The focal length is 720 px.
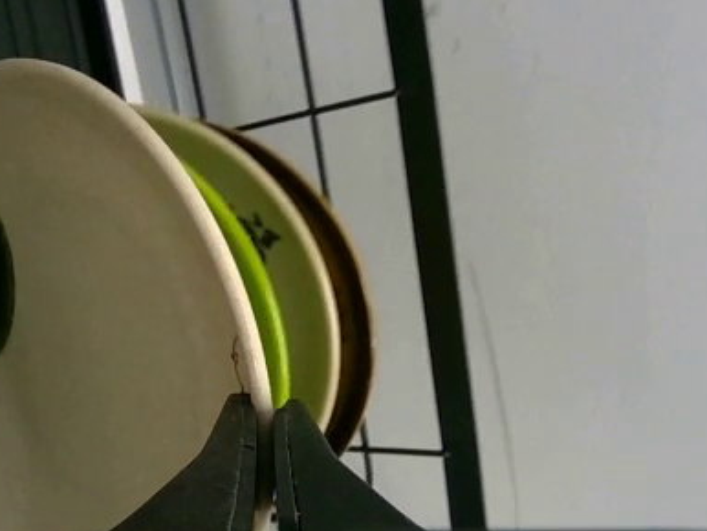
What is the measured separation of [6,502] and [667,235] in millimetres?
307

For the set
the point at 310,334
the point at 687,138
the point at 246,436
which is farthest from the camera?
the point at 687,138

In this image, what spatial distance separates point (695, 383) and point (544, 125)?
146 mm

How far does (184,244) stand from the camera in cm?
14.8

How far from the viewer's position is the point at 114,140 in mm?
151

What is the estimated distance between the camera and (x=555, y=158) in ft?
1.225

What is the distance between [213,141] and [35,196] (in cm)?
6.2

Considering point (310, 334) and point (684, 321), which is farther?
point (684, 321)

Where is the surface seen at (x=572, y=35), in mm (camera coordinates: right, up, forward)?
(102, 108, 359)

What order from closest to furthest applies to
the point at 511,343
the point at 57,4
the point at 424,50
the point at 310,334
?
the point at 310,334 < the point at 424,50 < the point at 57,4 < the point at 511,343

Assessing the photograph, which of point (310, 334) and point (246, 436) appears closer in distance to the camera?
point (246, 436)

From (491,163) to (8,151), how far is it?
0.875ft

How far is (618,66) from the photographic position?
0.353 meters

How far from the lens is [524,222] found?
0.387 m

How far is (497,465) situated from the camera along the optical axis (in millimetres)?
421

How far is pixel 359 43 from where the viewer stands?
40.4cm

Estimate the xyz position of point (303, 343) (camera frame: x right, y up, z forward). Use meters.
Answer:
(-0.016, -0.024, 0.220)

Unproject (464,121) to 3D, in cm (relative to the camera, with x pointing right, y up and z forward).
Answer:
(5.7, 7.5, 39.0)

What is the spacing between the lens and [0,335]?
0.644 ft

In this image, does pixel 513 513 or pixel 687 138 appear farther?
pixel 513 513

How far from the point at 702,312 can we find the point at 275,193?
23.6cm

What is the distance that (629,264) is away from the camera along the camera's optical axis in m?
0.368

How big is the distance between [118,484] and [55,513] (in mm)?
28
